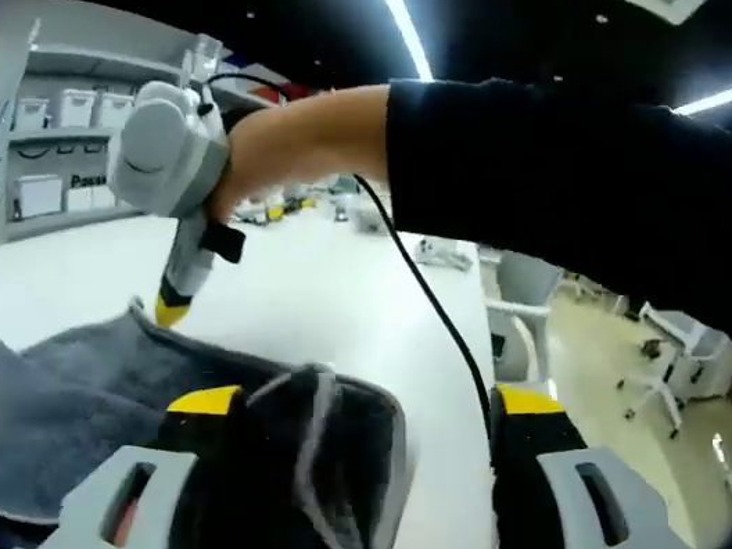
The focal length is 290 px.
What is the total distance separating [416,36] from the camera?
228.4cm

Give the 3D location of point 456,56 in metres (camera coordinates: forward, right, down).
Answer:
(3.081, 1.254, -2.957)

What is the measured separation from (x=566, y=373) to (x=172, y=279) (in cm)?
227.0

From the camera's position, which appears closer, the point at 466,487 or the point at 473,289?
the point at 466,487

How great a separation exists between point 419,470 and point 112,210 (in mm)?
2449

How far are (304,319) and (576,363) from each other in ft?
7.568

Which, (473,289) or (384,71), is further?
(384,71)

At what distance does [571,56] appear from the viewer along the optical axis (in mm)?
2156

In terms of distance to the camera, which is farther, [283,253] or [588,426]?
[588,426]

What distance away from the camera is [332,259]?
0.570 metres

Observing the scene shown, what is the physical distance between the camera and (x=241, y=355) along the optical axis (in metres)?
0.212

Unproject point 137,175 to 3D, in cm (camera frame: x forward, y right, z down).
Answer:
(12.2, -12.7, -5.4)

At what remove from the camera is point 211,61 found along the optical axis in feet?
6.272

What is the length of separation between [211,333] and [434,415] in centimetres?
21.7

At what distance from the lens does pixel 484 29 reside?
229.5 cm

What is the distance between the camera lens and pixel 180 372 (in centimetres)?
18.8

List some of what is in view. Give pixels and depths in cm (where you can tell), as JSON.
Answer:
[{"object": "bench", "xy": [316, 276], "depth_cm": 46.7}, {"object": "towel", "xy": [122, 387]}]

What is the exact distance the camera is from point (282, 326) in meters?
0.299
